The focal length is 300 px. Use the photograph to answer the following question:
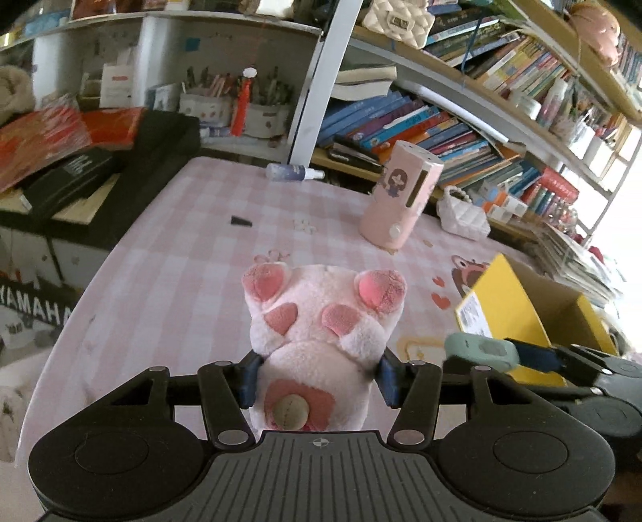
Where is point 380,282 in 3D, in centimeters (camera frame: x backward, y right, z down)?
(-12.5, 2.5, 0.2)

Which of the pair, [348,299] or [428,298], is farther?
[428,298]

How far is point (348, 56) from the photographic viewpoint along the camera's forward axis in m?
0.607

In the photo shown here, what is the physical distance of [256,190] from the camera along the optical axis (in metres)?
0.496

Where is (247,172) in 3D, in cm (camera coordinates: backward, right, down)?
(-54.3, -14.5, -20.4)

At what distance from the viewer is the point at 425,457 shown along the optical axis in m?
0.053

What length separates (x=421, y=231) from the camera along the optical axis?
575 millimetres

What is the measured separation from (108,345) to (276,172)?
1.357 ft

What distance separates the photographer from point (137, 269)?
0.299 m

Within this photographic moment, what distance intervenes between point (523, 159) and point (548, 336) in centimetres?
57.4

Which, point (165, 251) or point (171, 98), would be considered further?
point (171, 98)

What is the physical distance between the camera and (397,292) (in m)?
0.124

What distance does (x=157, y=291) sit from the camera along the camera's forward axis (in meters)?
0.288

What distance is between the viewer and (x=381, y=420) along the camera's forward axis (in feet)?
0.853

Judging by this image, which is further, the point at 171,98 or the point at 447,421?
the point at 171,98

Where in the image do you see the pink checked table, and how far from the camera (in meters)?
(181, 261), 0.330 meters

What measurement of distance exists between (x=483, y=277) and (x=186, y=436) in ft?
1.320

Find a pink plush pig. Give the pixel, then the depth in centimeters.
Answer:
(321, 333), 11.7 centimeters

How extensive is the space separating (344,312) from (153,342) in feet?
0.709
